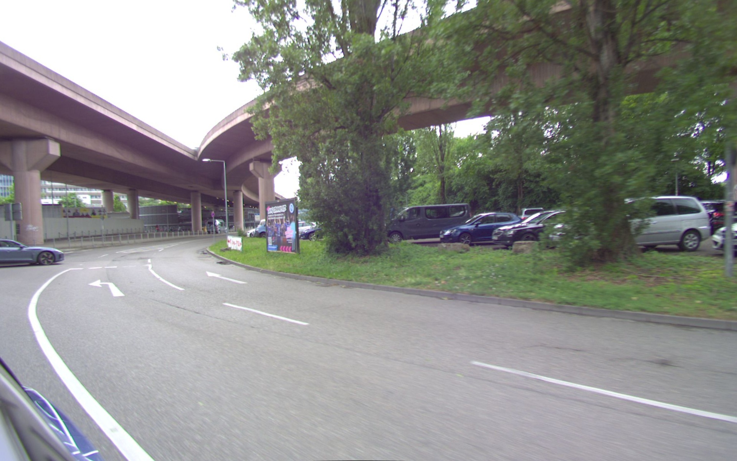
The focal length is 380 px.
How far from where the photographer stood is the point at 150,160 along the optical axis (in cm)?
5612

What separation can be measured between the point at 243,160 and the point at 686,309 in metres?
50.2

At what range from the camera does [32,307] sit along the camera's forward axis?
24.9 feet

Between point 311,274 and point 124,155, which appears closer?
point 311,274

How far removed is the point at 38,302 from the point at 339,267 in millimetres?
7557

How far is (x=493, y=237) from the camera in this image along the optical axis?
1534 cm

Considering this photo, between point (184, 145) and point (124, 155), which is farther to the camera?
point (184, 145)

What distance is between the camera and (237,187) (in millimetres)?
79763

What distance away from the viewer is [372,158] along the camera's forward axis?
13.8 metres

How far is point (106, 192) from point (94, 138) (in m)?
40.4

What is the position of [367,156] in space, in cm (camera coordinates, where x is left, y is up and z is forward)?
(-17, 242, 1311)

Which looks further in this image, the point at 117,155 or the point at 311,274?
the point at 117,155

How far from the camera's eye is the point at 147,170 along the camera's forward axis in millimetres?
56764

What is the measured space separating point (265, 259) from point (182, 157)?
51.0 metres

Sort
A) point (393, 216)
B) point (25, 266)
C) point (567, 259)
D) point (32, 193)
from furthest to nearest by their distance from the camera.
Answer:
point (32, 193)
point (25, 266)
point (393, 216)
point (567, 259)

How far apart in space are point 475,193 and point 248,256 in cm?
3095

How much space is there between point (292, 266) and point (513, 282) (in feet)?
27.6

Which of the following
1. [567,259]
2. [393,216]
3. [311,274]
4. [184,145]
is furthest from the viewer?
[184,145]

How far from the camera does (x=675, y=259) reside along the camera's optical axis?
29.7ft

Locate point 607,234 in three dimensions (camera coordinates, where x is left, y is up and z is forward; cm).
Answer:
(-566, -13, 885)

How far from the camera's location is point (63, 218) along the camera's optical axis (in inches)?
1945

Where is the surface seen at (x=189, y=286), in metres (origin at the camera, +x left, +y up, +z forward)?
(4.87, -1.55, 10.79)

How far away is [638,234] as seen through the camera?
9211mm
